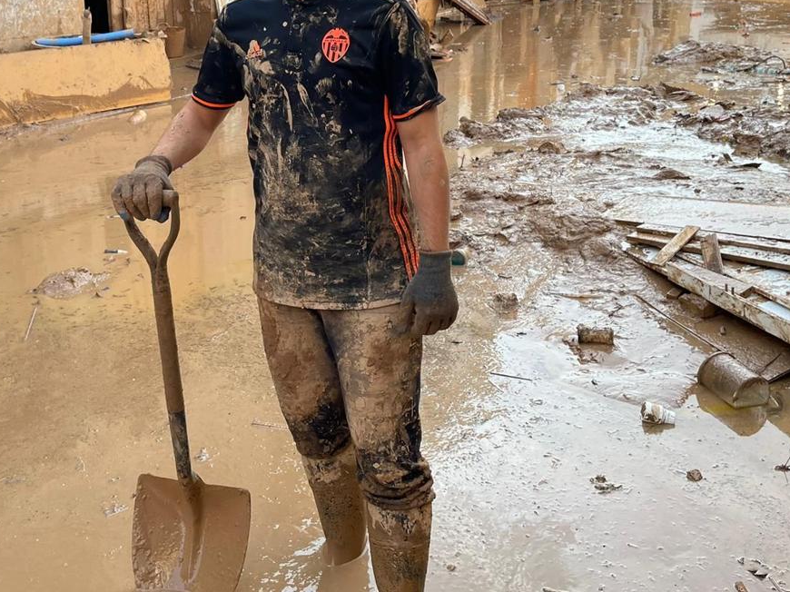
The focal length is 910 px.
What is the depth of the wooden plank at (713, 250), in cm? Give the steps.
Endpoints: (708, 232), (715, 272)
True size ≈ 19.7 cm
Apparent size = √((715 − 708)² + (272 − 232)²) = 41 px
Depth = focal length × true size / apparent size = 910 × 19.7 / 41 = 437.2 cm
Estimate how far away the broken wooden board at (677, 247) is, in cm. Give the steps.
Endpoints: (655, 264), (694, 226)
True size ≈ 27.5 cm
Apparent size = √((694 − 655)² + (264 − 226)²) = 54 px
Depth = focal length × true size / apparent size = 910 × 27.5 / 54 = 463.4 cm
